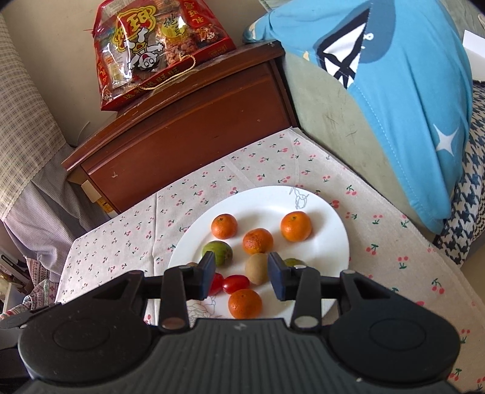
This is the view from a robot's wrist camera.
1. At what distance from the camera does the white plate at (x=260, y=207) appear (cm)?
The white plate at (x=260, y=207) sits about 28 cm away.
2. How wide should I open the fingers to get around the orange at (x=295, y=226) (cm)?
Something like 3 cm.
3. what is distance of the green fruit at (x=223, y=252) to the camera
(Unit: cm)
Maybe 23 cm.
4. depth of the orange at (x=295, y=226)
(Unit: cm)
Looks like 21 cm.
